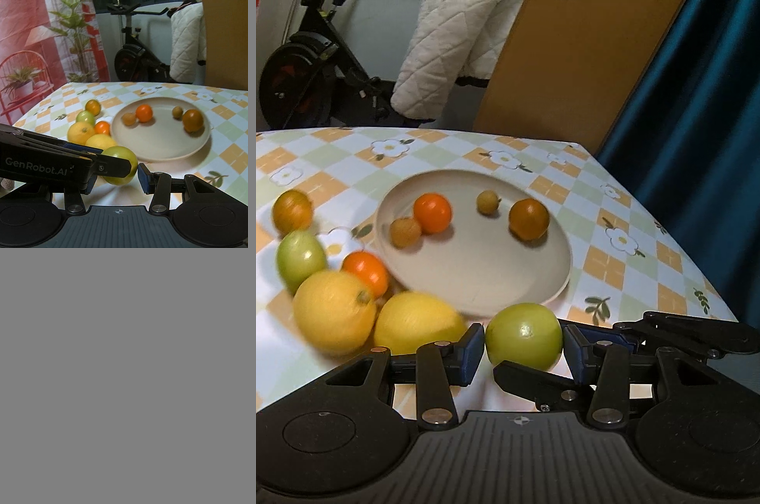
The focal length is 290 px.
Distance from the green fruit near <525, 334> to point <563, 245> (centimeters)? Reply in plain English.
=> Approximately 17.8 cm.
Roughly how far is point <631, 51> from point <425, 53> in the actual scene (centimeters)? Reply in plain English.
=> The distance is about 51.6 cm.
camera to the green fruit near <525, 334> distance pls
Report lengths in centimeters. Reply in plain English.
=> Roughly 14.2 cm from the viewpoint.
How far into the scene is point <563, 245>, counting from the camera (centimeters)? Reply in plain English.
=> That's 30.6 cm.
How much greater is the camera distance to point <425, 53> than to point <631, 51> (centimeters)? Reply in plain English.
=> About 12.6 cm.
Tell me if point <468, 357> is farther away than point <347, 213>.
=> no
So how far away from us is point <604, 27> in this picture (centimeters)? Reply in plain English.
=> Depth: 46.3 cm.
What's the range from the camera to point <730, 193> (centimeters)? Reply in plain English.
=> Around 45.7 cm.
